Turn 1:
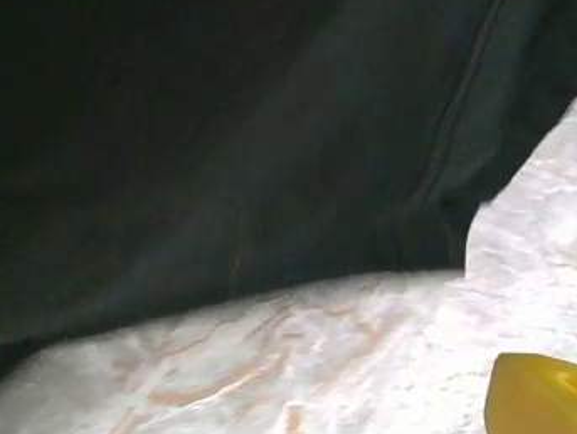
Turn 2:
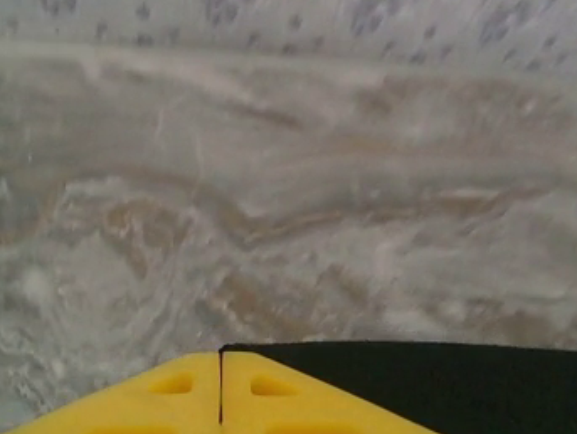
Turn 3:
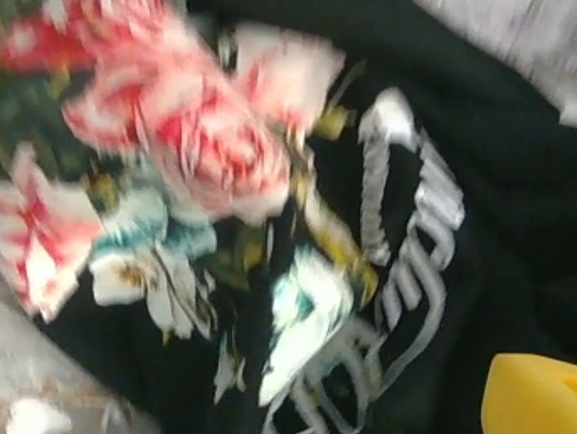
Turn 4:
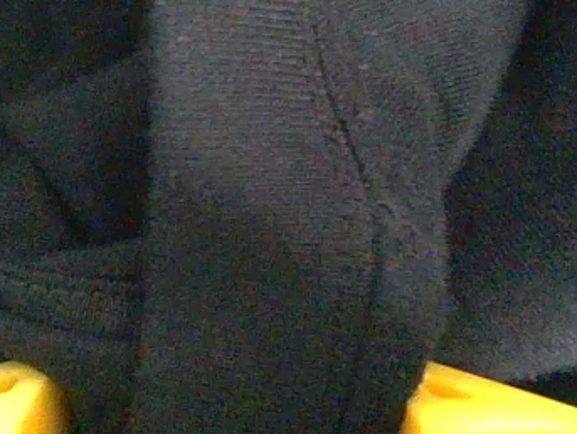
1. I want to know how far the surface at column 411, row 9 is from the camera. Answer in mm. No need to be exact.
72
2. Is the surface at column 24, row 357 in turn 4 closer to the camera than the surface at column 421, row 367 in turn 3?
yes
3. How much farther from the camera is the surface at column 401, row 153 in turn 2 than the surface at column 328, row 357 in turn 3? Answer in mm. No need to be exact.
243
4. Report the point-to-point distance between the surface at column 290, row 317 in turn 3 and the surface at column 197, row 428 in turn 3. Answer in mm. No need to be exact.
51
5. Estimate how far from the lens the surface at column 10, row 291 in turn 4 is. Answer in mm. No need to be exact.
73
